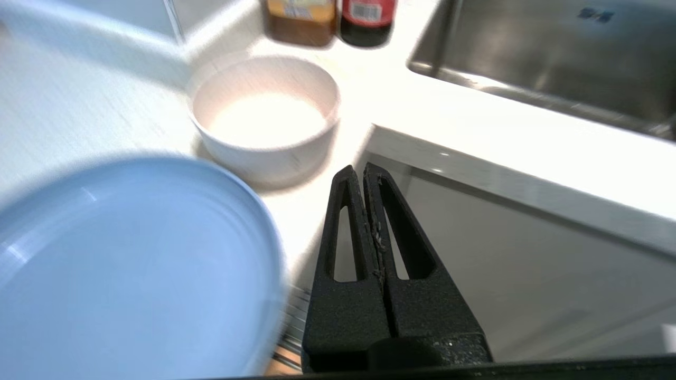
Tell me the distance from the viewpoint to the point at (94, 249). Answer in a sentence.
Measured from the camera, the point at (94, 249) is 23.5 centimetres away.
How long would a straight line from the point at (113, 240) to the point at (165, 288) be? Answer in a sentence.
From the point at (113, 240) to the point at (165, 288) it is 5.8 centimetres.
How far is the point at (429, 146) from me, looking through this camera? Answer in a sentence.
Along the camera's viewing axis, the point at (429, 146) is 31.7 centimetres out.
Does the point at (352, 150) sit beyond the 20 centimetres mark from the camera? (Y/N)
Y
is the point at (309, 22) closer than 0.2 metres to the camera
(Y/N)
N
